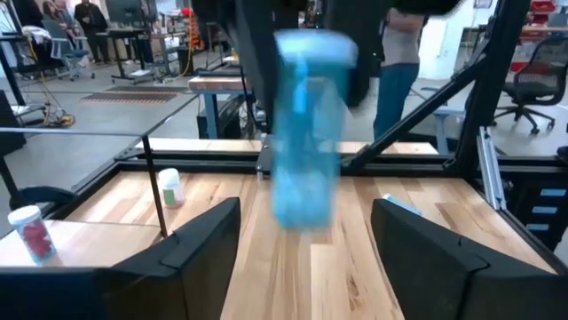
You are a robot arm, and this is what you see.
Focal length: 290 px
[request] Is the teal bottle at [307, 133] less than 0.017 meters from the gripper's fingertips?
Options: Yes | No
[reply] No
